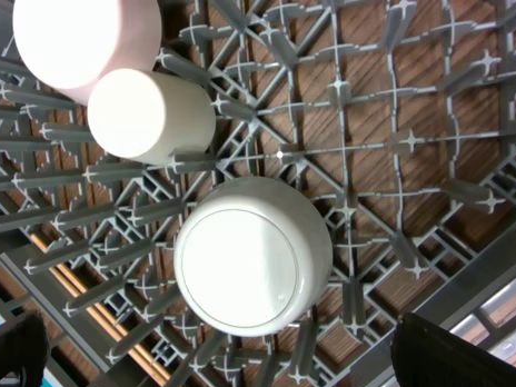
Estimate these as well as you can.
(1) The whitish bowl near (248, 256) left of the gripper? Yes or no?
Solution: No
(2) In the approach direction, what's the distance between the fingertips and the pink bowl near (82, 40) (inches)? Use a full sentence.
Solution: The forward distance from the fingertips along the gripper's axis to the pink bowl near (82, 40) is 8.3 in.
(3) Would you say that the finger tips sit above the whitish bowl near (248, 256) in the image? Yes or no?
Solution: No.
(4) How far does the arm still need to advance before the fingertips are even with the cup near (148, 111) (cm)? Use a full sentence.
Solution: Projected onto the approach axis, the distance from the fingertips to the cup near (148, 111) comes to 15.7 cm.
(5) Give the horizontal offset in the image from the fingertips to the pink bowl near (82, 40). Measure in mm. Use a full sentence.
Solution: Seen from the wrist camera, the pink bowl near (82, 40) is offset from the fingertips by 99 mm to the left.
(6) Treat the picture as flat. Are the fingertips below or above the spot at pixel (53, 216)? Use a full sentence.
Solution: The fingertips appear below the spot at pixel (53, 216) in the picture.
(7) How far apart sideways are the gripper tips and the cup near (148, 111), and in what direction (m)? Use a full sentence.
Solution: Lining my fingers up with the cup near (148, 111) takes a sideways move of 0.045 m to the left.
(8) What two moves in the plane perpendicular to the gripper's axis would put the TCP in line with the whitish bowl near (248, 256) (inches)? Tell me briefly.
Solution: Move 0.8 in to the right and 2.4 in down.
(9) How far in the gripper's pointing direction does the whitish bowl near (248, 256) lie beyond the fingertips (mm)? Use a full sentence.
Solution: The axial distance from the jaws to the whitish bowl near (248, 256) is 128 mm.
